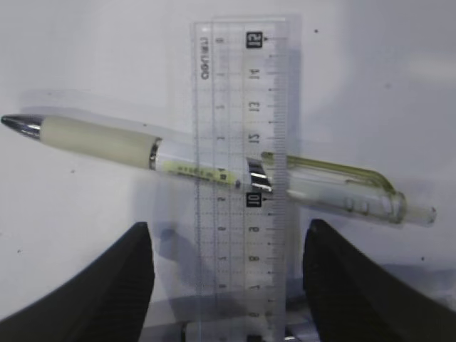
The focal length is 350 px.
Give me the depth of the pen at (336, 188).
0.117 metres
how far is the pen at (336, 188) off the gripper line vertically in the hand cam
Up: 0.016 metres
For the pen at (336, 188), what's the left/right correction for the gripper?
Right: 0.037 metres
